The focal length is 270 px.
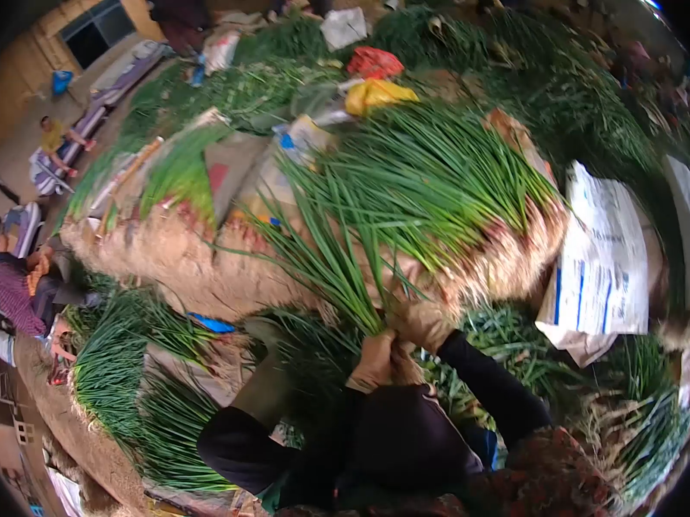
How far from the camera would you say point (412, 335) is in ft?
1.421

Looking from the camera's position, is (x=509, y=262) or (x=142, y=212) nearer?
(x=509, y=262)

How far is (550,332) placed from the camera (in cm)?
52.6

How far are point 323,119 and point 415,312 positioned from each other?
94.1cm

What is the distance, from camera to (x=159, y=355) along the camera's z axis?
2.656 feet

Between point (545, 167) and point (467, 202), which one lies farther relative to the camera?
point (545, 167)

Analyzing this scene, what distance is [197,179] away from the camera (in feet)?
2.206

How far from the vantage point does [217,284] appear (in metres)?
0.677

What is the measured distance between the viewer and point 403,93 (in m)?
1.099

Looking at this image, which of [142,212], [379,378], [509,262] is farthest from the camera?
[142,212]

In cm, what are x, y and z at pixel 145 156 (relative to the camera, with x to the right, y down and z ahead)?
(-91.6, -47.1, 89.5)

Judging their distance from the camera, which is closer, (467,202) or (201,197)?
(467,202)

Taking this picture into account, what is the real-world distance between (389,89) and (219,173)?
0.896 m

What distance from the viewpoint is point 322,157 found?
0.744 m

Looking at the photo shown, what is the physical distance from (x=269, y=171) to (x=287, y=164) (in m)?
0.057

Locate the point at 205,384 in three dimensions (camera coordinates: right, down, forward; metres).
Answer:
(-0.496, 0.451, 0.775)

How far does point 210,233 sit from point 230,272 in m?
0.120

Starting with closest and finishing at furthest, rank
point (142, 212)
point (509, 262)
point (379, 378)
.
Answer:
point (379, 378)
point (509, 262)
point (142, 212)

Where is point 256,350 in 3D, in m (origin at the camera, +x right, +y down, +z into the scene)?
(-0.291, 0.306, 0.807)

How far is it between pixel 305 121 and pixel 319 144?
0.672ft

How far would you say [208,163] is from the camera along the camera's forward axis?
71.1 centimetres

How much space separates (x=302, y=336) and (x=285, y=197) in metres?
0.389

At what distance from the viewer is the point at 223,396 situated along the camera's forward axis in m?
0.740
